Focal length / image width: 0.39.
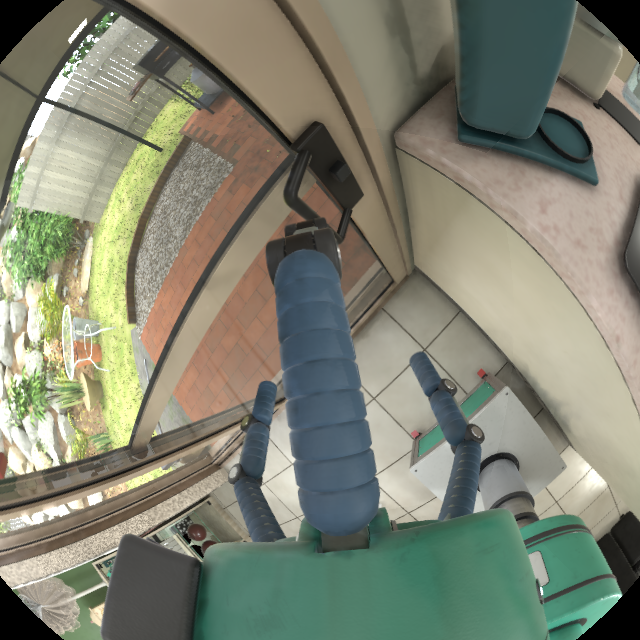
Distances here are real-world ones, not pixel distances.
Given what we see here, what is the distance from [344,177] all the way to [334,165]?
19mm

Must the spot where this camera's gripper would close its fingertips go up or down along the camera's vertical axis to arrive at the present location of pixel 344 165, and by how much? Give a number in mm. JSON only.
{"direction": "up", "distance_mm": 177}

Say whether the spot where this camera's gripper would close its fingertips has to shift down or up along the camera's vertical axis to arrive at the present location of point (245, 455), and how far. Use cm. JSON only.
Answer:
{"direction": "down", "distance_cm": 7.3}

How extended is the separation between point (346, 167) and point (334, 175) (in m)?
0.016

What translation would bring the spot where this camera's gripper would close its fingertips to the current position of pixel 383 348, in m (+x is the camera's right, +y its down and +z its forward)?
(0.292, 0.124, 0.971)

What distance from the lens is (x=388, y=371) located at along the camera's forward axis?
1.135m

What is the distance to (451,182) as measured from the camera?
10.01 inches

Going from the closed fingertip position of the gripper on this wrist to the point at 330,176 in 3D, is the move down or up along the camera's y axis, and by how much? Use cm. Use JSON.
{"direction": "up", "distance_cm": 17.4}

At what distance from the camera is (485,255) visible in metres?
0.352

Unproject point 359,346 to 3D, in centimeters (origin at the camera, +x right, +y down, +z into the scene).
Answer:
(19.3, 13.0, 119.3)

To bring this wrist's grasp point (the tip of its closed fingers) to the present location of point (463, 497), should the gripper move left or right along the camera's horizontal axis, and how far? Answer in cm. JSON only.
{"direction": "right", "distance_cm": 5.2}

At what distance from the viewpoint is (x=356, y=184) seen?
0.954 feet

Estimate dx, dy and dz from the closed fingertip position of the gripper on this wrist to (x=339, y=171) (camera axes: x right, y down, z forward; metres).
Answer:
(0.010, -0.170, 0.054)

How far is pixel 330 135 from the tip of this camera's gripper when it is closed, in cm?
19.6

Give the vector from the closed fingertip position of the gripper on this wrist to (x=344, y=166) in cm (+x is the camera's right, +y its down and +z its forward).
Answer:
(1.6, -17.6, 5.2)

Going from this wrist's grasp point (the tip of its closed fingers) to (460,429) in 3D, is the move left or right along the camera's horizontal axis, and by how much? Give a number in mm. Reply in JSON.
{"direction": "right", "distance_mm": 70}

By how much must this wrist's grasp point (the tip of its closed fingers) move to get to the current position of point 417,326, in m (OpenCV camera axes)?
(0.441, 0.018, 0.909)

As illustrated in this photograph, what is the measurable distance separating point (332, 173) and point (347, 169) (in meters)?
0.018

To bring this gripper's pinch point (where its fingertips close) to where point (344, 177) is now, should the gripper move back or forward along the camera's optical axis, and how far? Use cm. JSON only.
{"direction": "forward", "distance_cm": 6.7}

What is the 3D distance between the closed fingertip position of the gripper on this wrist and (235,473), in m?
0.114
